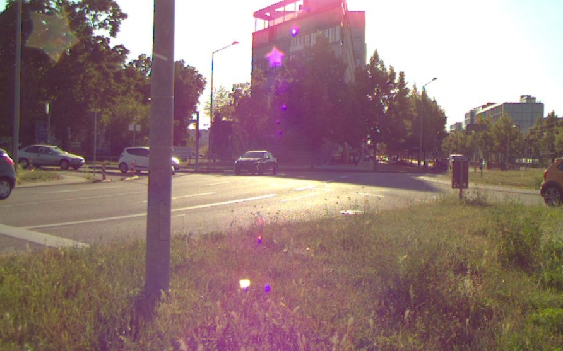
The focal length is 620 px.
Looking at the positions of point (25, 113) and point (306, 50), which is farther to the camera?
point (306, 50)

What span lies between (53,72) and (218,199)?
141 ft

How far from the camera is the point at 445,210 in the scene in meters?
11.3

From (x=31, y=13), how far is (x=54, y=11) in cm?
192

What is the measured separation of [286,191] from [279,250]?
40.1 feet

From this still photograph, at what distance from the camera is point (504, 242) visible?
7.50 m

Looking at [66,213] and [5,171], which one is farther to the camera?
[5,171]

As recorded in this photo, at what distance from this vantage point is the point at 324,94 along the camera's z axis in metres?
60.4

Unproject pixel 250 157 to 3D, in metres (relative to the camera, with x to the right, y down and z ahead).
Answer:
(-1.88, -1.06, 37.47)

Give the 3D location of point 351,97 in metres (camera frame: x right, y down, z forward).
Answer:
(6.77, -7.34, 60.44)

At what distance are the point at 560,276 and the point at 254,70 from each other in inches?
2068

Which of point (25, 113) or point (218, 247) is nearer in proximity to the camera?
point (218, 247)

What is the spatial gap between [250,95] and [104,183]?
1445 inches

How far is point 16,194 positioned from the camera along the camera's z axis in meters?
15.8

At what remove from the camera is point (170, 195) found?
16.7 m

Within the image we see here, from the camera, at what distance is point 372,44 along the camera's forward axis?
6898cm

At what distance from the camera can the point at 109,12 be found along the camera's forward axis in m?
56.6

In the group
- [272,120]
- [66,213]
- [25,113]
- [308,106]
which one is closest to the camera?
[66,213]

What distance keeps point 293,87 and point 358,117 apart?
25.2 feet

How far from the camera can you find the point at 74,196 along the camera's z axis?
51.4 ft

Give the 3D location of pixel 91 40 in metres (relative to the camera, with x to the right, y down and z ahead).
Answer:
(-15.98, -11.01, 51.89)

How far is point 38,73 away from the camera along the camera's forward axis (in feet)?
178

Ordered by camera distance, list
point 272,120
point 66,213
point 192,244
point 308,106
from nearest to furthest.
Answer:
point 192,244 < point 66,213 < point 308,106 < point 272,120
